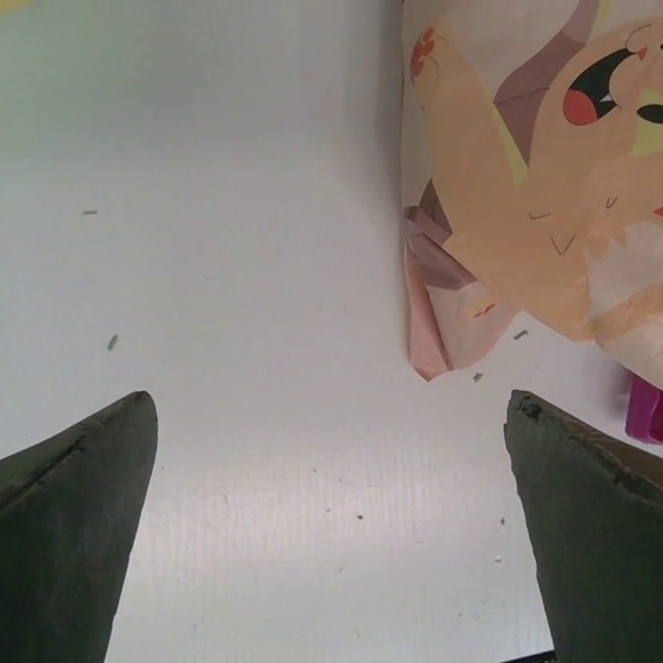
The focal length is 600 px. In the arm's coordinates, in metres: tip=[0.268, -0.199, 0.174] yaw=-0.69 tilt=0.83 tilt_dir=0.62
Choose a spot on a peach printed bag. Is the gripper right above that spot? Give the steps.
Peach printed bag: pixel (636, 130)
Where the gripper would land: (244, 341)
Error right in the picture ≈ 0.141 m
Error up in the picture ≈ 0.090 m
Picture right, in the arm's axes = (cos(yaw), sin(yaw)) = (cos(-0.69), sin(-0.69)) = (0.771, -0.637)
Picture up, in the arm's axes = (-sin(yaw), cos(yaw)) = (0.637, 0.771)
Move = error right · picture right + error up · picture up = 0.141 · (0.771, -0.637) + 0.090 · (0.637, 0.771) = (0.166, -0.020) m
Goal = tip + move = (0.268, -0.199) + (0.166, -0.020) = (0.434, -0.219) m
Length of the move = √(0.166² + (-0.020)²) = 0.167 m
Lined up (within 0.02 m)? 0.167 ≥ 0.02, so no
